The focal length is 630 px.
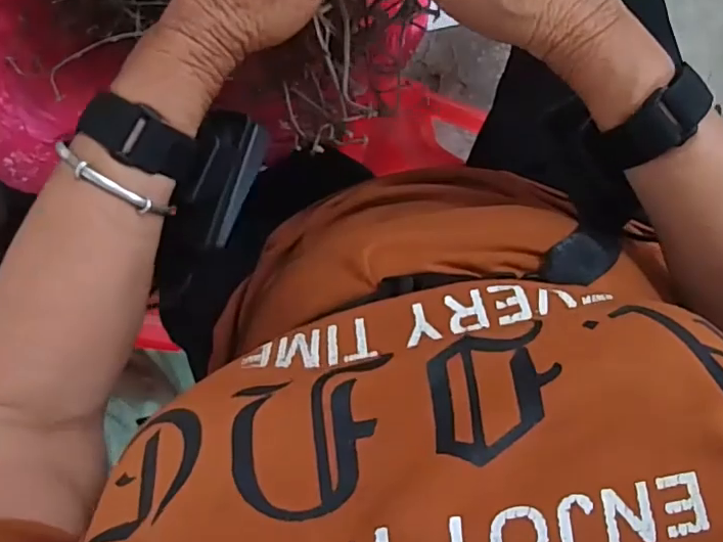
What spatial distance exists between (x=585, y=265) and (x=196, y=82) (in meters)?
0.193

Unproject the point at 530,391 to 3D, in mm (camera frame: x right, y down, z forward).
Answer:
(51, 36, 182)

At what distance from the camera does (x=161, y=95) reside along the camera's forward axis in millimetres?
264

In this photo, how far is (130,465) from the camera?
0.660ft

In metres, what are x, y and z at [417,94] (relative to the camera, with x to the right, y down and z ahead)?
(0.073, -0.229, 0.795)

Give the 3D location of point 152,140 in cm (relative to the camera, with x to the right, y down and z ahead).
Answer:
(-9.5, -5.8, 27.0)

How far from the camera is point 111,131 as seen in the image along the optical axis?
0.864 ft

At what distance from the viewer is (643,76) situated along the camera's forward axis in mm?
245

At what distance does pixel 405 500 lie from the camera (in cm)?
17.1

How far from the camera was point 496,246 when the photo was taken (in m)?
0.277

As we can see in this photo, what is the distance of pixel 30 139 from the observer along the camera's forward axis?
0.396 m

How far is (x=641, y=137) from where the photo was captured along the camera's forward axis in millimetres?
262

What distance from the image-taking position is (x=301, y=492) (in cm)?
17.9
